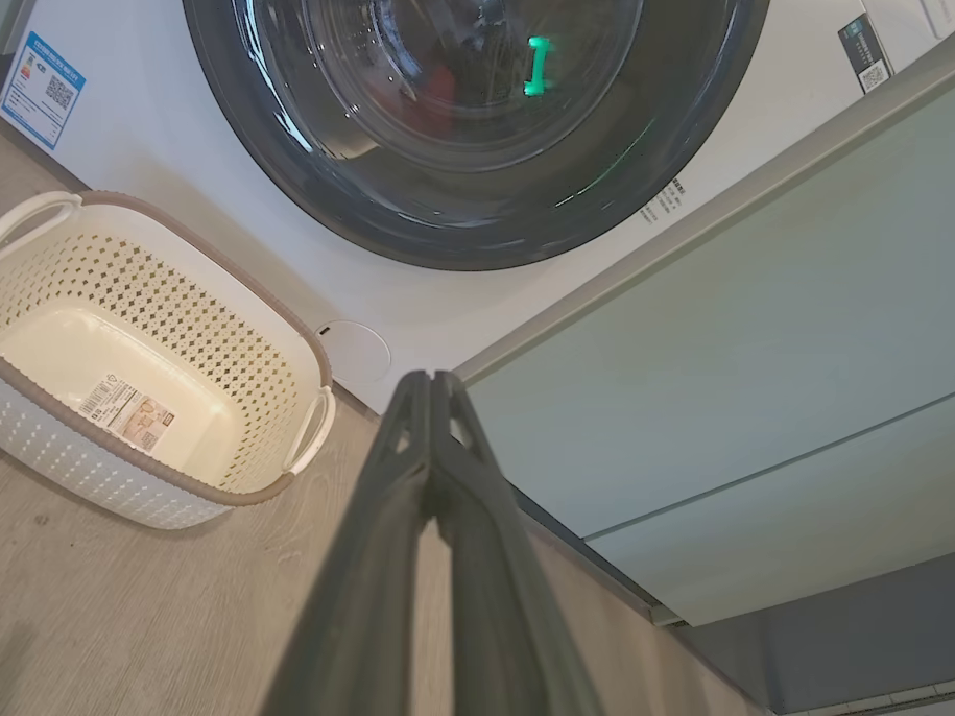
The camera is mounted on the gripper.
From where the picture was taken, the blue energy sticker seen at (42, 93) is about 54.5 cm away.
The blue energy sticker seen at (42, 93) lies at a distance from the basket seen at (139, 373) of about 32.5 cm.
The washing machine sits 52.2 cm from the camera.
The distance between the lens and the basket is 55.4 cm.
